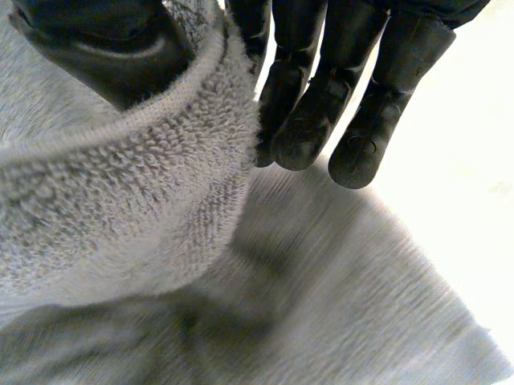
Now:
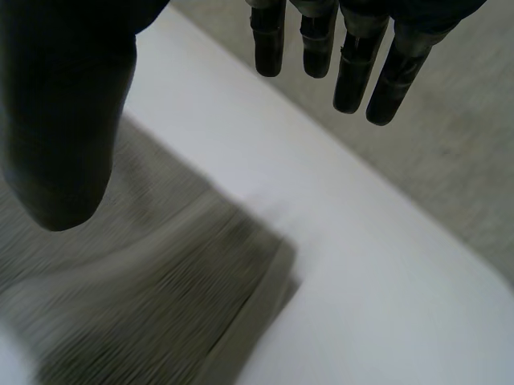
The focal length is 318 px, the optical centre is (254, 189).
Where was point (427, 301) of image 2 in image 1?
out of view
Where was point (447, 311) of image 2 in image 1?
out of view
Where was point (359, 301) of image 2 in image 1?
out of view
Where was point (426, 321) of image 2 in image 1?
out of view
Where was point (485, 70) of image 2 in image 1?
out of view
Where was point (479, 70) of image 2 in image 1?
out of view
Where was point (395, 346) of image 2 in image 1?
out of view
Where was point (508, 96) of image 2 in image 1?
out of view
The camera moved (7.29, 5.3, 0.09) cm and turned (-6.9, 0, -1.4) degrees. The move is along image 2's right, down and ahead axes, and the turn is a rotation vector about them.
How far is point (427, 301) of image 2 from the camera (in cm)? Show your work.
Same point in image 1: out of view, so can't triangulate
Depth by eye ~ 36.6 cm
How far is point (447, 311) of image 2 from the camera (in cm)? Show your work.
Same point in image 1: out of view, so can't triangulate
Depth by eye ~ 37.3 cm
